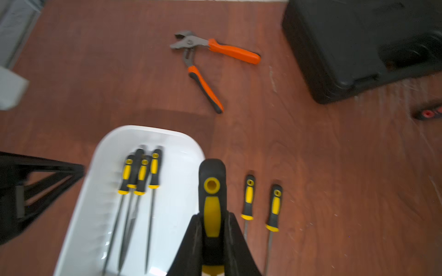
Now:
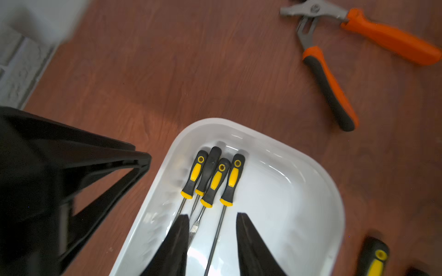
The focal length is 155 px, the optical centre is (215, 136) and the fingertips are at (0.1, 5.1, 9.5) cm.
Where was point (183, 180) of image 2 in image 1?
[118, 182]
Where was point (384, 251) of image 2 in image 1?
[251, 180]
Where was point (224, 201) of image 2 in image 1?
[152, 185]
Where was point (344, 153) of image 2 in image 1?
[225, 128]
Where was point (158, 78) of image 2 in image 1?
[90, 112]
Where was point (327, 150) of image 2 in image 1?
[215, 129]
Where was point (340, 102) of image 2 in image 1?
[210, 96]
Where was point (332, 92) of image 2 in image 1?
[205, 92]
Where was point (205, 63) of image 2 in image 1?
[125, 92]
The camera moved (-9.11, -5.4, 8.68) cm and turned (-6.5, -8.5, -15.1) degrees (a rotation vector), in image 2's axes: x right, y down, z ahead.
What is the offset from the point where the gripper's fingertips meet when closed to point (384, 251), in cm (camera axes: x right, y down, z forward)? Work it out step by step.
Match in image 1: (251, 180)
Lens distortion: small
Without the rotation = (251, 180) rotated by (6.5, 8.5, 15.1) degrees = (264, 174)
Shift in x = 264 − 384 = -120 px
Pixels from centre = 264 − 215 = 49 px
Depth = (focal length × move right − pixels from centre × move ahead) / shift = (155 × (-9.11) − 49 × 8.68) / (-120) = (-1412.05 − 425.32) / (-120) = -1837.37 / (-120) = 15.3 cm
Right of the camera ≈ 16.7 cm
Down from the camera ≈ 10.7 cm
Offset = (right, down, depth) − fingertips = (16.7, 10.7, 15.3) − (0.1, 5.1, 9.5) = (16.6, 5.6, 5.8) cm
Between the fingers? no
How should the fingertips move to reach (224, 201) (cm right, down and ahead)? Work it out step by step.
Match in image 1: (152, 185)
Lens distortion: small
Without the rotation = (152, 185) rotated by (6.5, 8.5, 15.1) degrees = (171, 151)
Shift in x = 171 − 224 = -53 px
Pixels from centre = 171 − 215 = -44 px
Depth = (focal length × move right − pixels from centre × move ahead) / shift = (155 × (-9.11) − (-44) × 8.68) / (-53) = (-1412.05 − (-381.92)) / (-53) = -1030.13 / (-53) = 19.4 cm
Right of the camera ≈ 1.2 cm
Down from the camera ≈ 7.6 cm
Offset = (right, down, depth) − fingertips = (1.2, 7.6, 19.4) − (0.1, 5.1, 9.5) = (1.1, 2.5, 9.9) cm
Between the fingers? no
